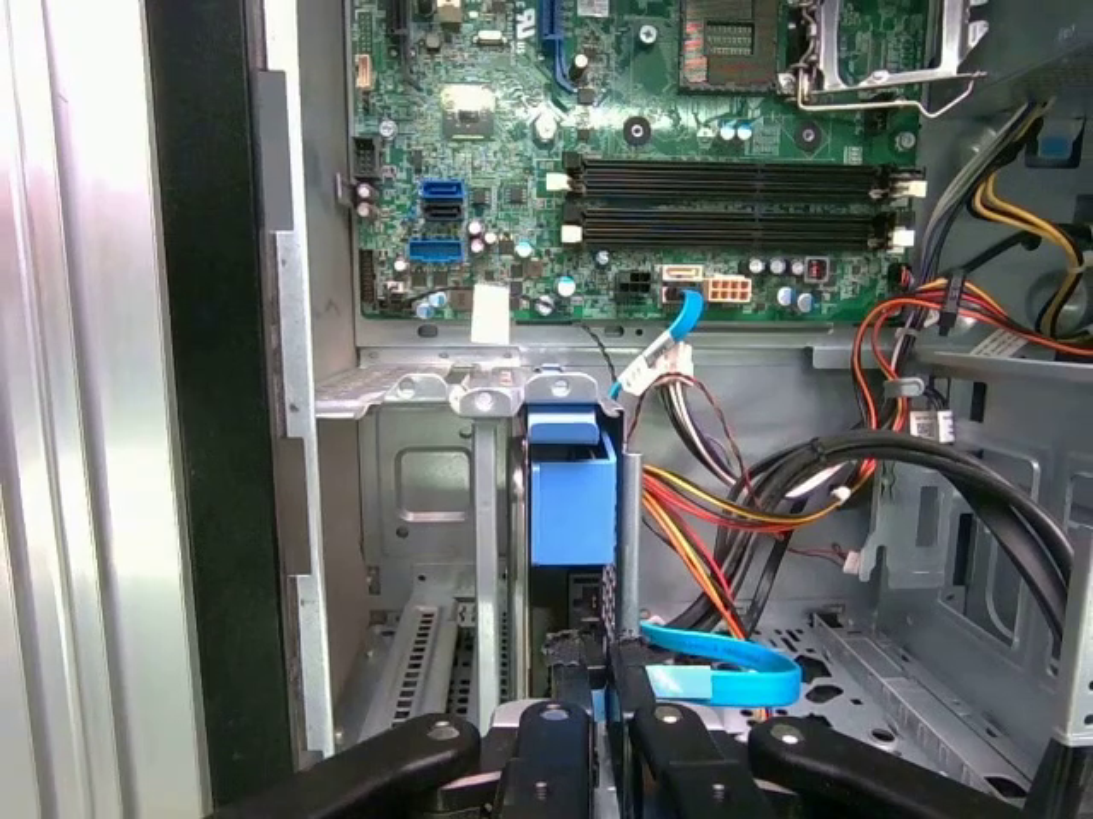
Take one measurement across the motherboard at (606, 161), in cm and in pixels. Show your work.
True span ≈ 24.4 cm
Edge pixels: (354, 161), (914, 161)
Span in the image = 914 − 354 = 560 px
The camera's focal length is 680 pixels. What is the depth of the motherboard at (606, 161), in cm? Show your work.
Distance = focal length × true span / span in the image = 680 × 24.4 / 560 = 29.6 cm
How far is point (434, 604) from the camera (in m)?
0.32
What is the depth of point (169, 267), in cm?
13.7
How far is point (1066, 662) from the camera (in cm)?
18.0
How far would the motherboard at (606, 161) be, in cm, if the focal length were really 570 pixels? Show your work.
Distance = focal length × true span / span in the image = 570 × 24.4 / 560 = 24.8 cm
